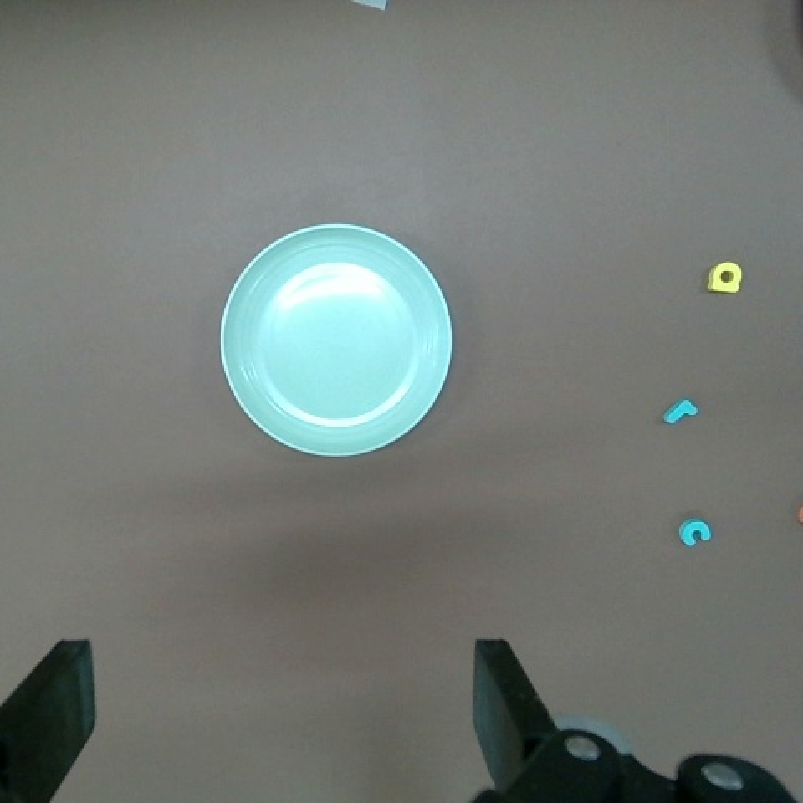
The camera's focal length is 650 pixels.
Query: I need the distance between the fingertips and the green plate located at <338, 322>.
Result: approx. 42.6 cm
